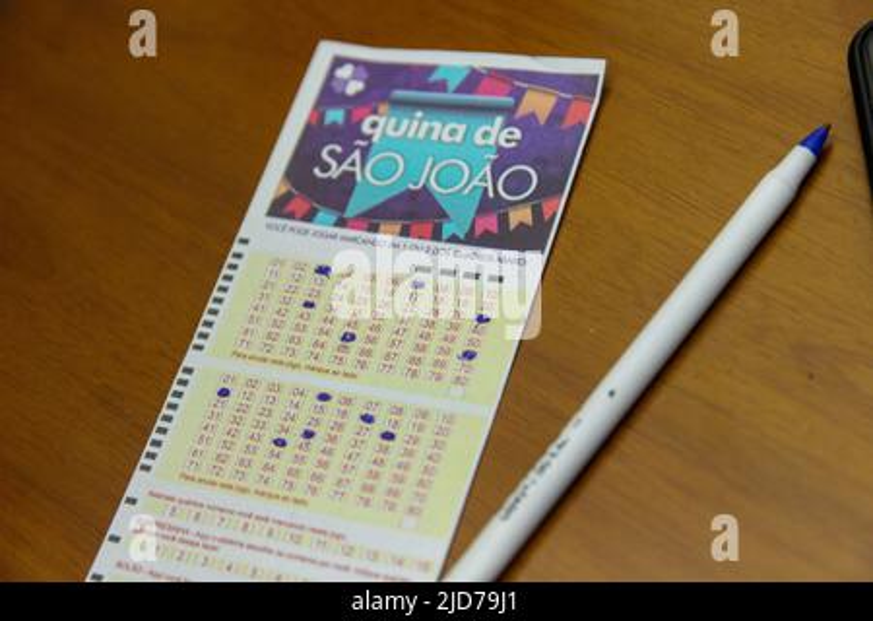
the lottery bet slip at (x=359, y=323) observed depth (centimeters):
37
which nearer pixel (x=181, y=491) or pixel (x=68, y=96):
pixel (x=181, y=491)
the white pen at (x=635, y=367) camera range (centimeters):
34
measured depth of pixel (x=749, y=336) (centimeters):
35
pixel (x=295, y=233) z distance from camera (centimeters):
38
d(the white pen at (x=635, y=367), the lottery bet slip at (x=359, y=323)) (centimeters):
6
